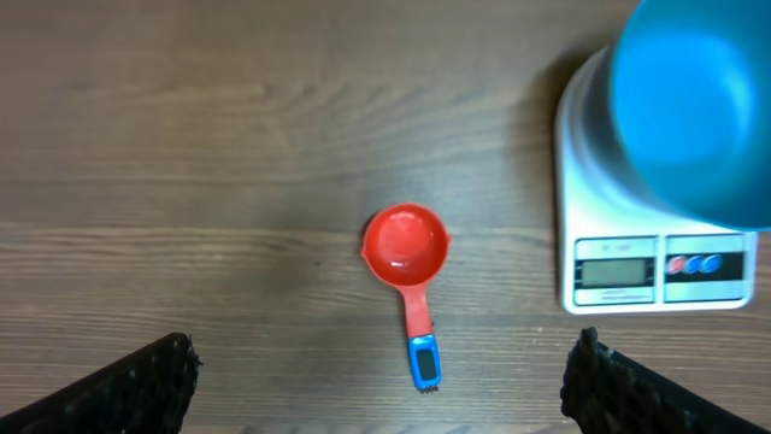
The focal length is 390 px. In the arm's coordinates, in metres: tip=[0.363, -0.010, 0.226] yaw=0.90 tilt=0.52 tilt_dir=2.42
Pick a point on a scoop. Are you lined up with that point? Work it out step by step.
Scoop: at (405, 251)
Spot straight below the gripper: (377, 278)
Error right in the image ≈ 0.022 m
Error up in the image ≈ 0.020 m
Image right, in the arm's axes = (cos(yaw), sin(yaw)) = (cos(0.90), sin(0.90)) = (0.622, 0.783)
Image up, in the arm's axes = (-sin(yaw), cos(yaw)) = (-0.783, 0.622)
Move = error right × image right + error up × image up = 0.022 × (0.622, 0.783) + 0.020 × (-0.783, 0.622) = (-0.002, 0.030) m
Goal = tip + move = (0.363, -0.010) + (-0.002, 0.030) = (0.361, 0.020) m
Distance to move = √((-0.002)² + 0.030²) = 0.030 m
Lined up (within 0.02 m)? 0.030 ≥ 0.02, so no
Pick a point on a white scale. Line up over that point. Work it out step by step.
White scale: at (648, 261)
Spot straight below the gripper: (377, 278)
Error right in the image ≈ 0.215 m
Error up in the image ≈ 0.015 m
Image right, in the arm's axes = (cos(yaw), sin(yaw)) = (cos(0.90), sin(0.90)) = (0.622, 0.783)
Image up, in the arm's axes = (-sin(yaw), cos(yaw)) = (-0.783, 0.622)
Move = error right × image right + error up × image up = 0.215 × (0.622, 0.783) + 0.015 × (-0.783, 0.622) = (0.122, 0.178) m
Goal = tip + move = (0.363, -0.010) + (0.122, 0.178) = (0.485, 0.168) m
Distance to move = √(0.122² + 0.178²) = 0.216 m
Lined up to begin with (within 0.02 m)? 0.216 ≥ 0.02, so no
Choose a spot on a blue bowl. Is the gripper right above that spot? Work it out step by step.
Blue bowl: at (692, 56)
Spot straight below the gripper: (377, 278)
Error right in the image ≈ 0.231 m
Error up in the image ≈ 0.169 m
Image right, in the arm's axes = (cos(yaw), sin(yaw)) = (cos(0.90), sin(0.90)) = (0.622, 0.783)
Image up, in the arm's axes = (-sin(yaw), cos(yaw)) = (-0.783, 0.622)
Move = error right × image right + error up × image up = 0.231 × (0.622, 0.783) + 0.169 × (-0.783, 0.622) = (0.011, 0.286) m
Goal = tip + move = (0.363, -0.010) + (0.011, 0.286) = (0.374, 0.276) m
Distance to move = √(0.011² + 0.286²) = 0.286 m
Lined up (within 0.02 m)? 0.286 ≥ 0.02, so no
